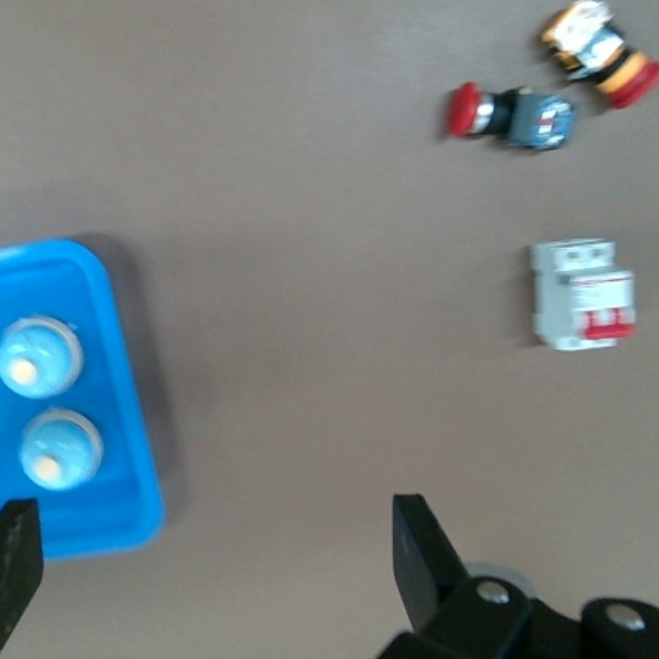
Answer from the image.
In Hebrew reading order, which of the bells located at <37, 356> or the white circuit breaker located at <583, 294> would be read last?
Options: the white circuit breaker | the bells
the bells

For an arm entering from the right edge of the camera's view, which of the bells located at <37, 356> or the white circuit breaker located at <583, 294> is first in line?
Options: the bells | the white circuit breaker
the white circuit breaker

